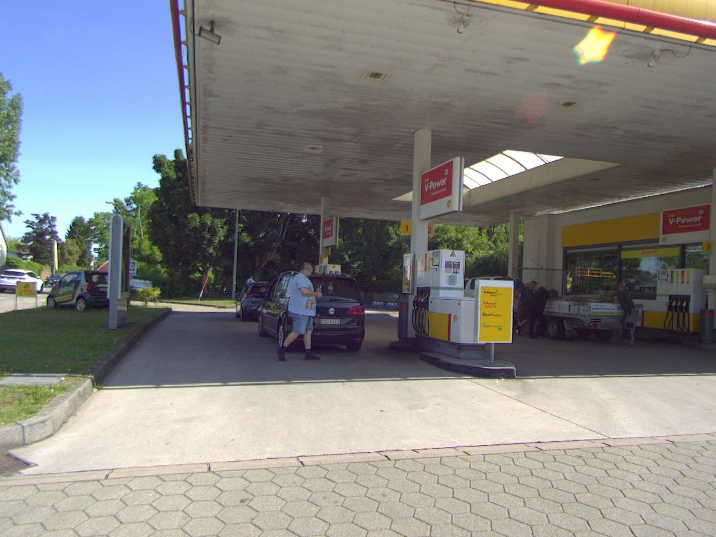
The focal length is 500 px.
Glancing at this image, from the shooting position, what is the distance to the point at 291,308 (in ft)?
29.2

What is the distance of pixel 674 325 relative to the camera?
585 inches

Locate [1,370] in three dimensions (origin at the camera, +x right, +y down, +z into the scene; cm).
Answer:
(-460, 126, 602)

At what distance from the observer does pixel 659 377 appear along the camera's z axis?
856cm

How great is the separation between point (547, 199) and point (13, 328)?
59.9 ft

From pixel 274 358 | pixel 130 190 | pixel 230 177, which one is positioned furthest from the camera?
pixel 130 190

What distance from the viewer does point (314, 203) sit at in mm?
22340

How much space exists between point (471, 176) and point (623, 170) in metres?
6.38

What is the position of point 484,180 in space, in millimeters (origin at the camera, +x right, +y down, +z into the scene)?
(4937, -3308, 20036)

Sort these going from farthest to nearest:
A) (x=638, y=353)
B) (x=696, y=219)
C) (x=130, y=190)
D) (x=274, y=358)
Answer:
(x=130, y=190) → (x=696, y=219) → (x=638, y=353) → (x=274, y=358)

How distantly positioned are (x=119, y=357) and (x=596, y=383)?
7.70 m

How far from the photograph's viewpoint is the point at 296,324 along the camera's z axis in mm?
8982

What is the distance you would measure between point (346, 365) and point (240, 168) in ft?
31.8

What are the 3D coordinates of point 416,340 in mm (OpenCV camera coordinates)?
(1214, 1463, 10487)

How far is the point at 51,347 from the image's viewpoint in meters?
8.03

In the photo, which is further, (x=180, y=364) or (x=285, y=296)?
(x=285, y=296)

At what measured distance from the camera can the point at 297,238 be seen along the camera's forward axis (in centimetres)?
4039

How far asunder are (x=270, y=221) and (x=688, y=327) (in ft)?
101

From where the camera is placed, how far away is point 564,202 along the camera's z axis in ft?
67.9

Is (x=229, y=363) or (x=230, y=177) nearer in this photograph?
(x=229, y=363)

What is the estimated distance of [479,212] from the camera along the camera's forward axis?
23.8 meters

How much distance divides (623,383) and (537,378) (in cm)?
124

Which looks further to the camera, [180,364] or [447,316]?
[447,316]
